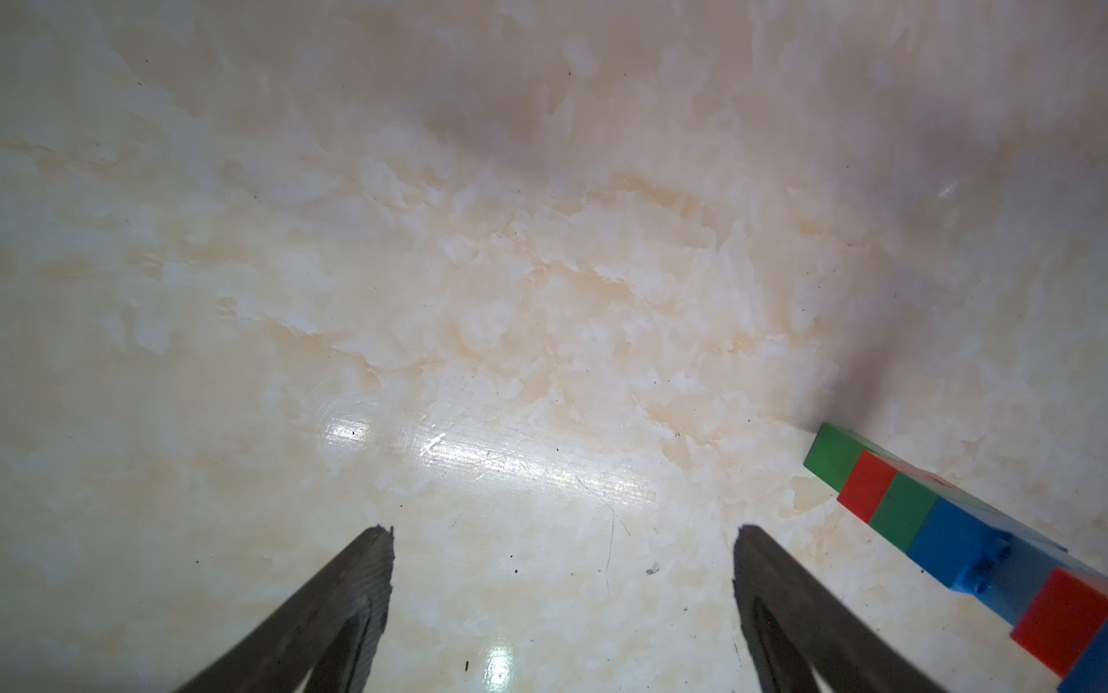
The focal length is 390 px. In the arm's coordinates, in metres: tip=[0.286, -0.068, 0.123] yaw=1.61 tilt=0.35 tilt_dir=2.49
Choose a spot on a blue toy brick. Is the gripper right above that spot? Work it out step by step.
Blue toy brick: pixel (1010, 581)
Where the gripper would land: (507, 394)
Offset right in the picture ≈ 0.197 m
Offset up in the picture ≈ -0.059 m
Picture right, in the arm's axes = (cos(yaw), sin(yaw)) = (cos(1.61), sin(1.61)) = (-0.039, 0.999)
Picture up, in the arm's axes = (-sin(yaw), cos(yaw)) = (-0.999, -0.039)
Move = offset right × picture right + offset up × picture up = 0.197 × (-0.039, 0.999) + (-0.059) × (-0.999, -0.039) = (0.051, 0.199) m
Goal = tip + move = (0.286, -0.068) + (0.051, 0.199) = (0.337, 0.131) m
Distance to move = √(0.051² + 0.199²) = 0.205 m
Lined up (within 0.02 m)? 0.205 ≥ 0.02, so no
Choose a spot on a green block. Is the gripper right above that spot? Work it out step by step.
Green block: pixel (837, 446)
Where the gripper would land: (507, 394)
Offset right in the picture ≈ 0.202 m
Offset up in the picture ≈ -0.043 m
Picture right, in the arm's axes = (cos(yaw), sin(yaw)) = (cos(1.61), sin(1.61)) = (-0.039, 0.999)
Picture up, in the arm's axes = (-sin(yaw), cos(yaw)) = (-0.999, -0.039)
Move = offset right × picture right + offset up × picture up = 0.202 × (-0.039, 0.999) + (-0.043) × (-0.999, -0.039) = (0.035, 0.203) m
Goal = tip + move = (0.286, -0.068) + (0.035, 0.203) = (0.321, 0.135) m
Distance to move = √(0.035² + 0.203²) = 0.206 m
Lined up (within 0.02 m)? 0.206 ≥ 0.02, so no
